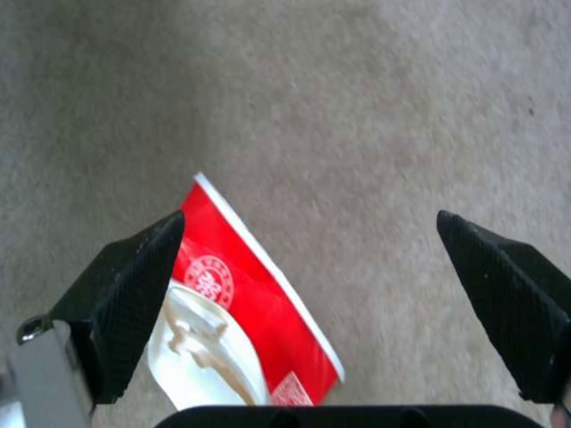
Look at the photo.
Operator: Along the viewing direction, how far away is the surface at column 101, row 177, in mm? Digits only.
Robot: 227
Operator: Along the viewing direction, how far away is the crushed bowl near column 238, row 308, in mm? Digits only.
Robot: 211
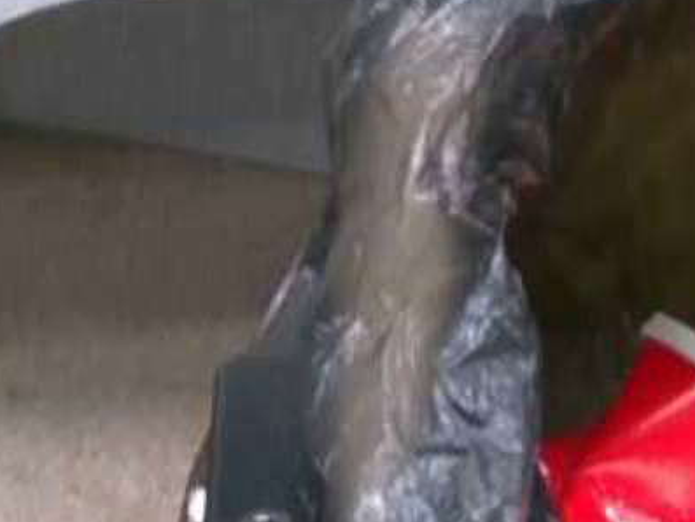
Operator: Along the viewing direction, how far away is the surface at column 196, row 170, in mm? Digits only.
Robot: 523
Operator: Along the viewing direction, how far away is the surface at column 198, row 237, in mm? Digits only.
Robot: 501
